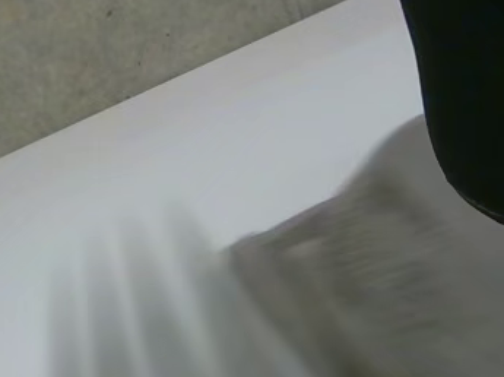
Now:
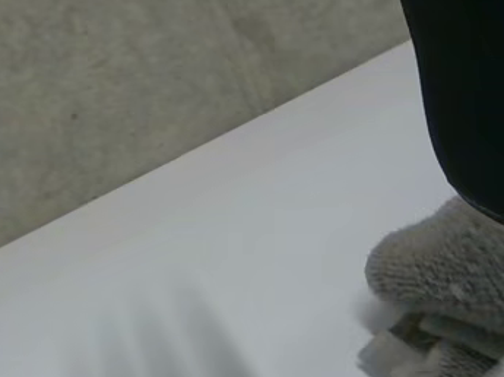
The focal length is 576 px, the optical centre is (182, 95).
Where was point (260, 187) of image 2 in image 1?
[301, 85]
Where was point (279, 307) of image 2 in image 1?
[326, 188]
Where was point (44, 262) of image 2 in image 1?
[80, 153]
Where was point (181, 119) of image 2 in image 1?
[218, 21]
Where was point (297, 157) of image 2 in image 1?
[339, 57]
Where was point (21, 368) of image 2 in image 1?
[64, 242]
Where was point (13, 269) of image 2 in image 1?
[50, 160]
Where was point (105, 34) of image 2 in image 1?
out of view
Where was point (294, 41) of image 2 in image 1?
out of view
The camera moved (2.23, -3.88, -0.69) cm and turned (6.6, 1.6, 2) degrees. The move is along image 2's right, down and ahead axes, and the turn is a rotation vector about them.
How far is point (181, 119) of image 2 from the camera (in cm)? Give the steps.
In image 1: (218, 21)
Lens distortion: small
Without the rotation = (218, 21) rotated by (-6.6, -1.6, -2) degrees = (200, 87)
Disparity in y = 87 - 119 = -32 px
Pixels from centre = 87 - 95 = -8 px
Depth = (focal length * move down - pixels from centre * move ahead) / disparity = (576 * (-3.88) - (-8) * (-0.69)) / (-32) = (-2234.88 - 5.52) / (-32) = -2240.4 / (-32) = 70.0 cm
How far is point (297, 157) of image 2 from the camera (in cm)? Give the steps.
In image 1: (339, 57)
Lens distortion: small
Without the rotation = (339, 57) rotated by (-6.6, -1.6, -2) degrees = (321, 118)
Disparity in y = 118 - 157 = -39 px
Pixels from centre = 118 - 95 = 23 px
Depth = (focal length * move down - pixels from centre * move ahead) / disparity = (576 * (-3.88) - 23 * (-0.69)) / (-39) = (-2234.88 - (-15.87)) / (-39) = -2219.01 / (-39) = 56.9 cm
